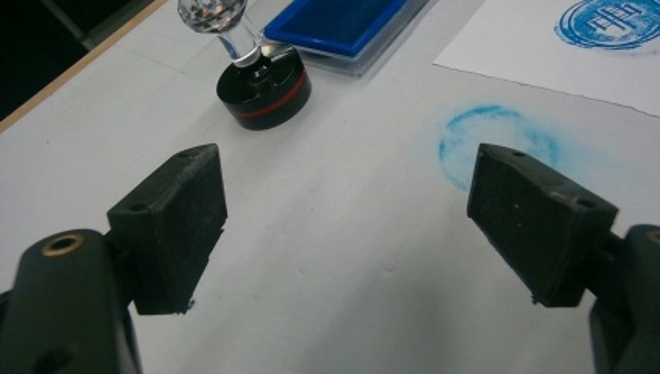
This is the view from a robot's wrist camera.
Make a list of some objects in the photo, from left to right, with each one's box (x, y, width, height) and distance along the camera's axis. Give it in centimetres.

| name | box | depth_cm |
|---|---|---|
| blue ink pad | [263, 0, 165, 76] | 19.8 |
| white paper sheet | [434, 0, 226, 115] | 15.1 |

